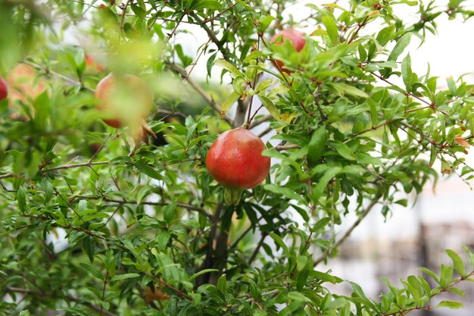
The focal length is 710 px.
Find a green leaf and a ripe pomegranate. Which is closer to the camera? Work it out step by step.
Green leaf: at (284, 192), depth ≈ 84.0 cm
Ripe pomegranate: at (238, 162), depth ≈ 93.2 cm
Comparison: 84.0 < 93.2
Closer: green leaf
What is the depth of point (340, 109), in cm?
89.0
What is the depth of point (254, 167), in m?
0.937
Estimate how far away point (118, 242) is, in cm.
105.1
